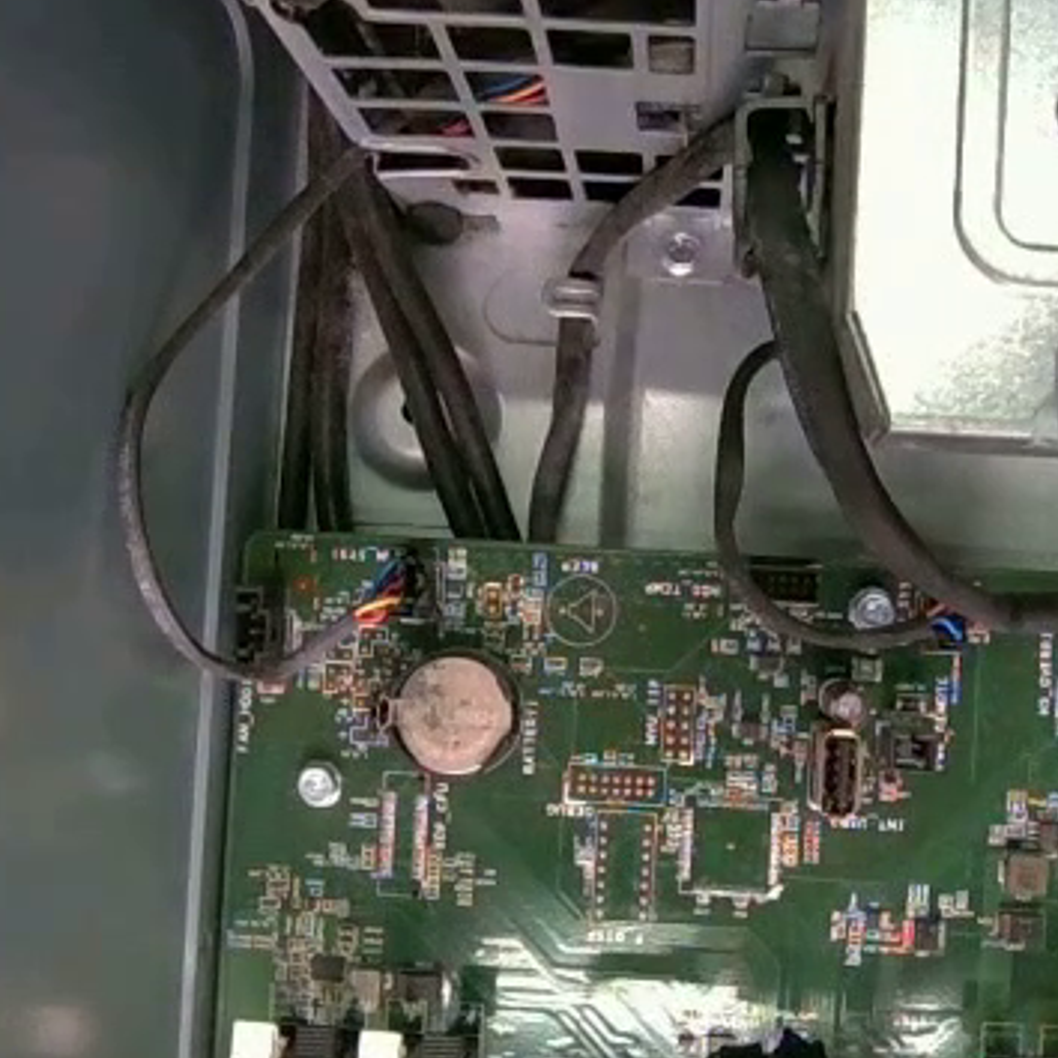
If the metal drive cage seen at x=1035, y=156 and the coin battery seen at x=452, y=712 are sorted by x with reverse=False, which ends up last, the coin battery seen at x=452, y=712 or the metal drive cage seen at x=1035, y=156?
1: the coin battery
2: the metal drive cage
2

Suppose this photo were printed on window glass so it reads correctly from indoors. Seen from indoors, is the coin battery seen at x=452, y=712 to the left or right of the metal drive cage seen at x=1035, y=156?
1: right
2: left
2

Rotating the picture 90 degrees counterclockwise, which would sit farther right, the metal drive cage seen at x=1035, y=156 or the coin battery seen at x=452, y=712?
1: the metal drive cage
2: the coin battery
2

